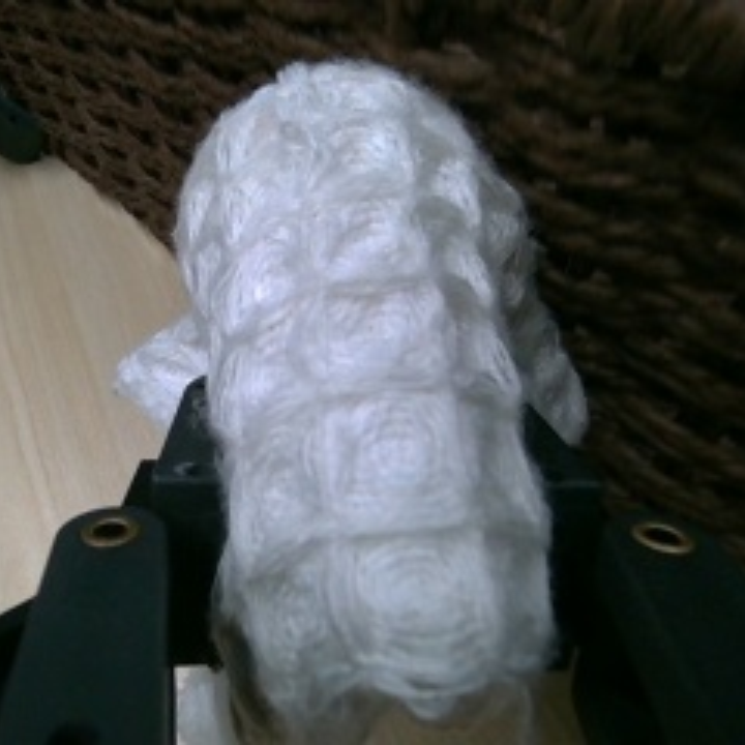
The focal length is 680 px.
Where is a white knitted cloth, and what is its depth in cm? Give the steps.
Location: (367, 333)
Edge pixels: (244, 104), (476, 693)
Apparent size = √((476 − 244)² + (693 − 104)²) = 633 px
Real size ≈ 6.6 cm
Distance = focal length × real size / apparent size = 680 × 6.6 / 633 = 7.1 cm
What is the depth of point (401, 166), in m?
0.07
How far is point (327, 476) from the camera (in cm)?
6.3
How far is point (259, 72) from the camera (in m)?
0.11
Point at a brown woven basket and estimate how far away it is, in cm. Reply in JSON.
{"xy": [706, 131], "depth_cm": 6.7}
